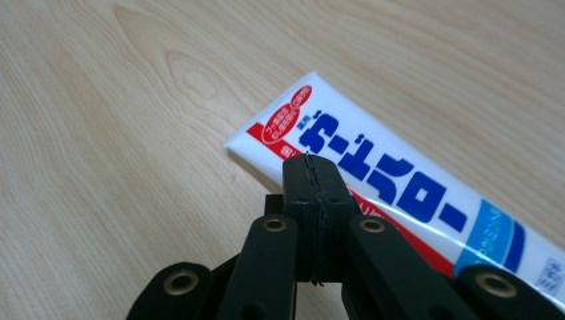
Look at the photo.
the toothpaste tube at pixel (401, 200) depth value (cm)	12.6
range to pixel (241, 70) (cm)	16.3
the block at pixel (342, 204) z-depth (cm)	no block visible
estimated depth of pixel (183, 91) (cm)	15.8
